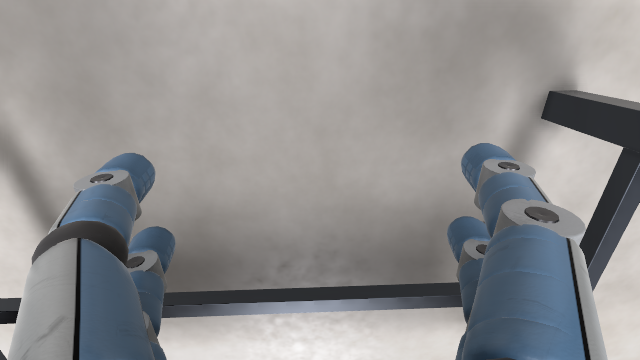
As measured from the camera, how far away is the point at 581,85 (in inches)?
28.77

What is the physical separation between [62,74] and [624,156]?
1206 millimetres

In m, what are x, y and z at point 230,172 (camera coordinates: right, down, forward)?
(-0.245, -0.021, 0.804)

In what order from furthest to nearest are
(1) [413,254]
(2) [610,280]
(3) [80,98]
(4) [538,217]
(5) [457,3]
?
(2) [610,280], (1) [413,254], (3) [80,98], (5) [457,3], (4) [538,217]

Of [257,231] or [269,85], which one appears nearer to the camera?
[269,85]

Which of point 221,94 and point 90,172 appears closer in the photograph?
point 221,94

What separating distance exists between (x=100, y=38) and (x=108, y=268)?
812 mm

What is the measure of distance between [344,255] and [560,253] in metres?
0.91

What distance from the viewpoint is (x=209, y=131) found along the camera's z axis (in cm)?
75.3

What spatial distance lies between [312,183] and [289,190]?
0.07 m

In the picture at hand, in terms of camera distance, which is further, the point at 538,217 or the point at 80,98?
the point at 80,98

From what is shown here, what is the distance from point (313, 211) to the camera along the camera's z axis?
2.843 ft

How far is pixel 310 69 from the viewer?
69.6 cm

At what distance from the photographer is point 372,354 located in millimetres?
1160

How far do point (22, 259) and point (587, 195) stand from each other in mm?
1723

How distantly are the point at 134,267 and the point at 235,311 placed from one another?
2.067 feet

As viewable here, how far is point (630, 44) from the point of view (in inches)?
27.28

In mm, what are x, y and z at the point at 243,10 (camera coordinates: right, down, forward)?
(-166, -368, 640)

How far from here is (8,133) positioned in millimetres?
740

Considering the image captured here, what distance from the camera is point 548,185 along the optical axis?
2.795 feet

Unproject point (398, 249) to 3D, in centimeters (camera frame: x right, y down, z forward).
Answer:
(25.0, 22.1, 93.7)

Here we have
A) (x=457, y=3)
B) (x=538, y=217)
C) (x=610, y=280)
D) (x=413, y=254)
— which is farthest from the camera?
(x=610, y=280)

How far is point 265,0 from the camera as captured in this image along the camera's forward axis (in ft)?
2.08
